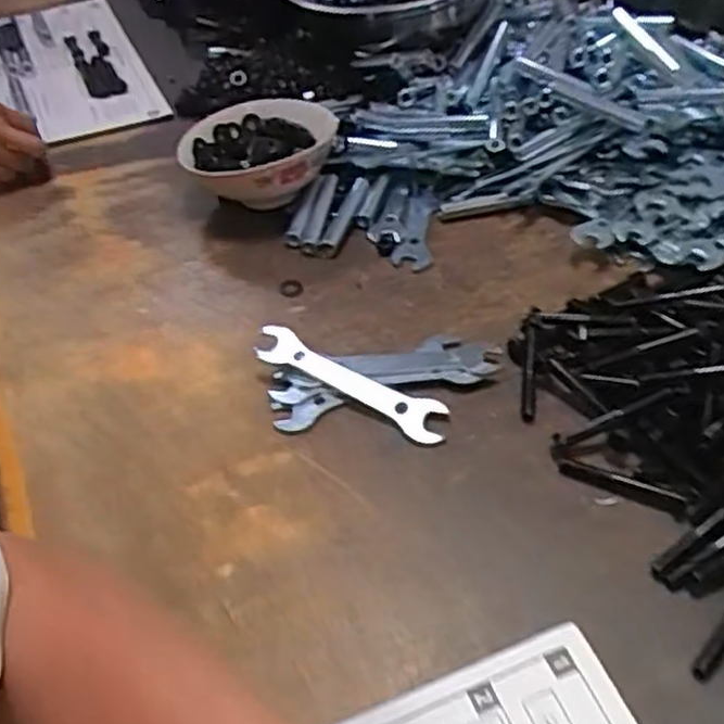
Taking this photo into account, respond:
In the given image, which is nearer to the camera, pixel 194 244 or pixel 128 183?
pixel 194 244

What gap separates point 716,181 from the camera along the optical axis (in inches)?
26.87

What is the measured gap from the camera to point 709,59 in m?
0.80

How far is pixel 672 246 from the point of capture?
0.66 m

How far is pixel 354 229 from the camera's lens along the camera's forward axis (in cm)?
71.2

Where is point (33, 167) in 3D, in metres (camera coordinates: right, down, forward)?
(-0.322, -0.190, 0.773)

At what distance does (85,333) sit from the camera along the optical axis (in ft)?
2.04

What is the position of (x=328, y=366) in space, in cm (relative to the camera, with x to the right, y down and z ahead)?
(-2.5, 0.3, 57.5)

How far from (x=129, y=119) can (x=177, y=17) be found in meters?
0.26

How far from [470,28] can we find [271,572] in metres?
0.64

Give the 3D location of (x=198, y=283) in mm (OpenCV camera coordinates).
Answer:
(-139, -66, 666)

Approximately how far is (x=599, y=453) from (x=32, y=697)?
1.223 ft

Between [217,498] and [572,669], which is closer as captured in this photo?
[572,669]

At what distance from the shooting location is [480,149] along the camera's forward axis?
2.452ft

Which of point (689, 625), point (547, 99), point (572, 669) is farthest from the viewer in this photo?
point (547, 99)

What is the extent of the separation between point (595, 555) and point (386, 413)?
16.9 cm

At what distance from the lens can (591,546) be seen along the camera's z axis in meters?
0.48

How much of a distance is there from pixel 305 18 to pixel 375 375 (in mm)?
440

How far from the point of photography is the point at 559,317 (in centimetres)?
59.3

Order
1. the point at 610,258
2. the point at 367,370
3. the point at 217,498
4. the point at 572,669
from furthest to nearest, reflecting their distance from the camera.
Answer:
1. the point at 610,258
2. the point at 367,370
3. the point at 217,498
4. the point at 572,669

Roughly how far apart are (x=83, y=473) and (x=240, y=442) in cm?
10.9

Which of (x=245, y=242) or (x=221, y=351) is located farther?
(x=245, y=242)

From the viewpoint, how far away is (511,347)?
58.7cm
